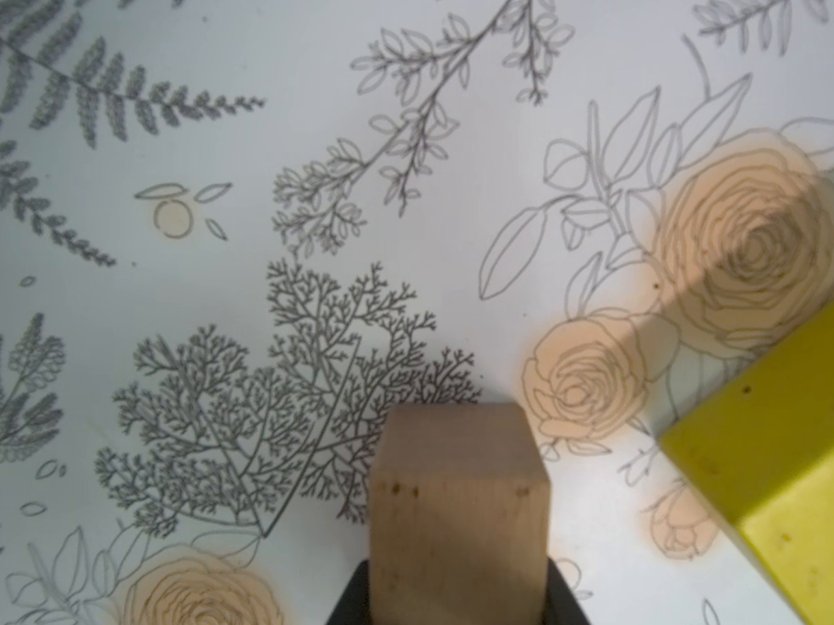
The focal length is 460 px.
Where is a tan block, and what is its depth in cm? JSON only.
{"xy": [457, 479], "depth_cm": 7.1}
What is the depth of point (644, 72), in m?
0.09
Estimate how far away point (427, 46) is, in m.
0.09
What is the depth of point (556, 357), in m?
0.10
